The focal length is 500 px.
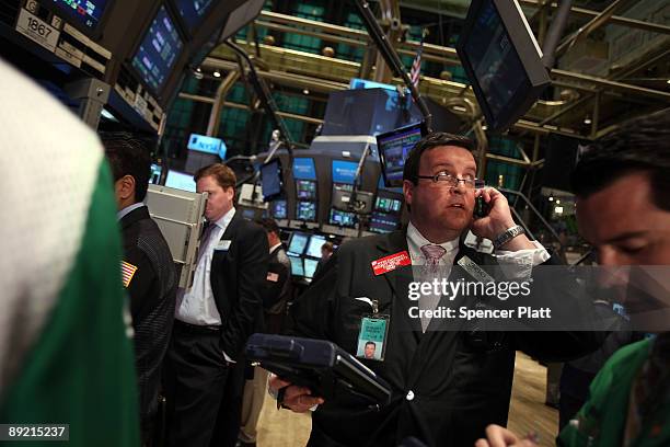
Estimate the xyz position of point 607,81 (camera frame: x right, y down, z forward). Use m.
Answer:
(5.38, -2.81, 9.86)

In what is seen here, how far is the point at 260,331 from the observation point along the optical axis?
3.54 m

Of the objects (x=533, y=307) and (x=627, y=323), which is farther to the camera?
(x=533, y=307)

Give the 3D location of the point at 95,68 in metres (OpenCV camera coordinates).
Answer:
(-1.35, -0.88, 2.82)

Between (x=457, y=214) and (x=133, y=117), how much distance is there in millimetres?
2709

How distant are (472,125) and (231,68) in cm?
715

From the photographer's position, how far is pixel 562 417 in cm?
309

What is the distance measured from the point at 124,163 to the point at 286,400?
1170 mm

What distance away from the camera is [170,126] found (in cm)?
1962

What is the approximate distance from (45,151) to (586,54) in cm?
1046

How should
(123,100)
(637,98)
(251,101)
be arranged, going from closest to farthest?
(123,100) → (637,98) → (251,101)

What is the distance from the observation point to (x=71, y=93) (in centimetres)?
282

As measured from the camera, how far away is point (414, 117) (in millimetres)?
11742

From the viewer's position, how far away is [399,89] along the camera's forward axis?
887cm

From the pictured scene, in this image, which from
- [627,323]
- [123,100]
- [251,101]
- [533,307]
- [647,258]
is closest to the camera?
[647,258]

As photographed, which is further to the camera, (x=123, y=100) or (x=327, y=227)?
(x=327, y=227)

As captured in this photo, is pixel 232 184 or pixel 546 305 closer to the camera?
pixel 546 305

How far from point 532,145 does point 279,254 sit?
1366cm

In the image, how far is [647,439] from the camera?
2.34 ft

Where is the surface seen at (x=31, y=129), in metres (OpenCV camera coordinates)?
(-0.21, -0.07, 0.35)

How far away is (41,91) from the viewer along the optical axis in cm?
39

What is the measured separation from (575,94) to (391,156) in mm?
7123

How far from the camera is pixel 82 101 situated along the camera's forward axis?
2775 millimetres
